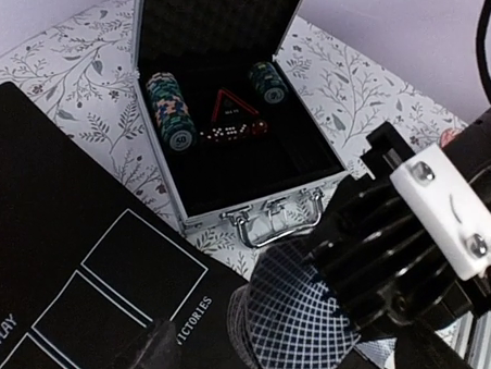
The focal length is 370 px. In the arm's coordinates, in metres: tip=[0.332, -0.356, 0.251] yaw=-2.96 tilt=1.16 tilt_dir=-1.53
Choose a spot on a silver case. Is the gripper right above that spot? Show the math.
Silver case: pixel (261, 213)
Spot straight below the gripper: (268, 349)
Error right in the picture ~ 0.050 m
Error up in the picture ~ 0.184 m
Picture right, in the arm's axes = (cos(yaw), sin(yaw)) = (cos(-2.96), sin(-2.96)) = (-0.984, -0.181)
Picture up, in the arm's axes = (-sin(yaw), cos(yaw)) = (0.181, -0.984)
Move = error right * picture right + error up * picture up = 0.050 * (-0.984, -0.181) + 0.184 * (0.181, -0.984) = (-0.016, -0.190) m
Target = tip + move = (0.332, -0.356) + (-0.016, -0.190) = (0.316, -0.546) m
Length of the move = sqrt((-0.016)**2 + (-0.190)**2) = 0.191 m
Lined up (within 0.02 m)? 0.191 >= 0.02, so no
